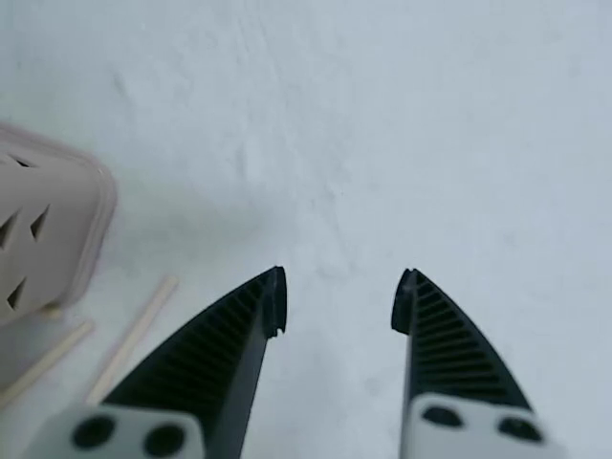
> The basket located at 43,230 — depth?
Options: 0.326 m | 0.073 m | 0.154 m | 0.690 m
0.154 m
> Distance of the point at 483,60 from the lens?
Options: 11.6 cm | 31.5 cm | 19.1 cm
19.1 cm
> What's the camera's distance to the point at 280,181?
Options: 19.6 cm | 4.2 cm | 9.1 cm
19.6 cm
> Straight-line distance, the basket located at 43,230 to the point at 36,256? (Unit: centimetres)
1.0 cm
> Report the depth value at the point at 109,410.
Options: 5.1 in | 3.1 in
3.1 in
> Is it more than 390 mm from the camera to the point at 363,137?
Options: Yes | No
No
